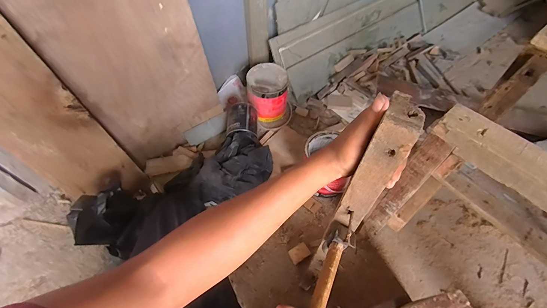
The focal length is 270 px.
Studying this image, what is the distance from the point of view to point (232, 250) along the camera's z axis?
12.07 inches

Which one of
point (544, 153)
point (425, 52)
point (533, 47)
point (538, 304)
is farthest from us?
point (425, 52)

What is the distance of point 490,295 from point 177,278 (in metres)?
0.828

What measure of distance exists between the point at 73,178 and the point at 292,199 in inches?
26.93

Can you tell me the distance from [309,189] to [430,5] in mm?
1511

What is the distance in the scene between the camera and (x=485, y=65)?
1278mm

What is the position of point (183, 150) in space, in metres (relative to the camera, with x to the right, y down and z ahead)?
(-0.318, -0.014, 0.945)

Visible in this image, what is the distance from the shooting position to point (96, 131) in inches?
28.04

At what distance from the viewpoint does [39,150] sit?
643mm

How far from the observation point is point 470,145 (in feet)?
1.127

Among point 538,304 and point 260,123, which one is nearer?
point 538,304

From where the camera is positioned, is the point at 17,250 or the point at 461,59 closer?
the point at 17,250

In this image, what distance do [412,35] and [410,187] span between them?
1.147m

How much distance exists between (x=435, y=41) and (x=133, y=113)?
141.9 centimetres

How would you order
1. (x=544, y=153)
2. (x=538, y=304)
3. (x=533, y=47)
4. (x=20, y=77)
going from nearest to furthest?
(x=544, y=153) < (x=533, y=47) < (x=20, y=77) < (x=538, y=304)

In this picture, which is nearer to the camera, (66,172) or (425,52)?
(66,172)

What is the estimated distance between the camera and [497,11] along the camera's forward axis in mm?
1508

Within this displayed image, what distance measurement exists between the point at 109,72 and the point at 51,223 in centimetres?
53.6

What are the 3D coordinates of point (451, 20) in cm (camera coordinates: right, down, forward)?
(95.1, -71.2, 142.8)

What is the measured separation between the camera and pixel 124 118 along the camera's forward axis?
79.0 cm

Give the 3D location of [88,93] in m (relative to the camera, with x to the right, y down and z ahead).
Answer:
(-0.477, -0.157, 0.691)

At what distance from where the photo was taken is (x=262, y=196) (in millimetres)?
322

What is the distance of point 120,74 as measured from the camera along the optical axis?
0.720 m
